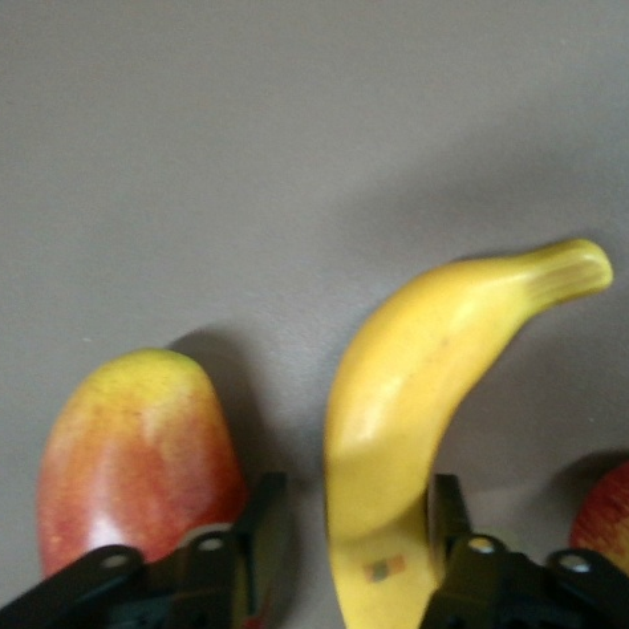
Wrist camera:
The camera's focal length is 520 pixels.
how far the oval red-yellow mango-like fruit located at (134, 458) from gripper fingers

6.9 centimeters

